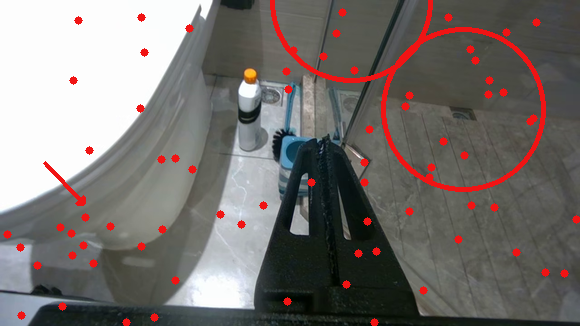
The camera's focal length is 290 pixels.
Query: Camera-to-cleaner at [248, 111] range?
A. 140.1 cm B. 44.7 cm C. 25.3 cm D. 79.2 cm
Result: D
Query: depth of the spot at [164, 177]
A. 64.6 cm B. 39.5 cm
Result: A
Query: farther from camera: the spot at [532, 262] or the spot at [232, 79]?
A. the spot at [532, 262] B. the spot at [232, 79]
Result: B
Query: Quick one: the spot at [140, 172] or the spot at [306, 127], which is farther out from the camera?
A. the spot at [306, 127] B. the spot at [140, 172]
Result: A
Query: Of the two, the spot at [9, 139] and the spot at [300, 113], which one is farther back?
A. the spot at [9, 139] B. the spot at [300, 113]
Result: B
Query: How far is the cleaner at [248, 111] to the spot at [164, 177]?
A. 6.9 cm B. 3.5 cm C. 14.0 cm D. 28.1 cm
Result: D
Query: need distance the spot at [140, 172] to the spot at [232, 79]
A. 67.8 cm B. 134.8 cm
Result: A
